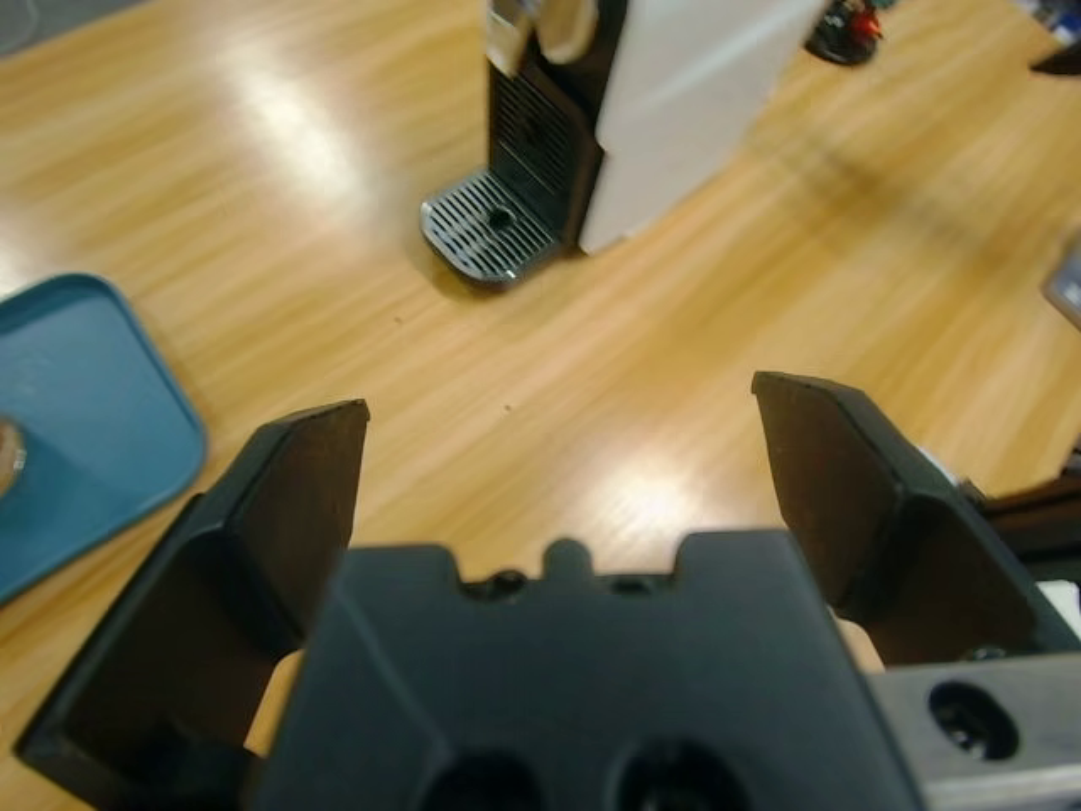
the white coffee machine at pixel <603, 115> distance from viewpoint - 26.3 cm
